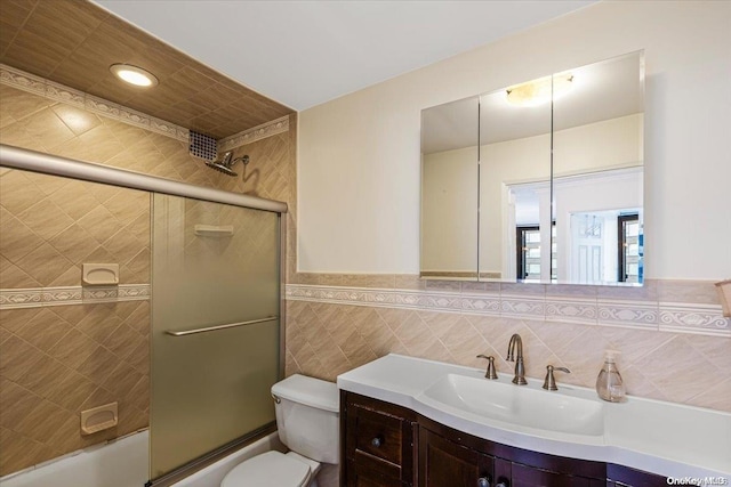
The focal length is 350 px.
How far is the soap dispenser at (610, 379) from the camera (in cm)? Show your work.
Edge pixels: (607, 350), (613, 402)
Actual span ≈ 17.9 cm
Apparent span = sqrt((613 - 607)^2 + (402 - 350)^2) = 52 px
Distance from the camera = focal length * actual span / apparent span = 350 * 17.9 / 52 = 120.5 cm
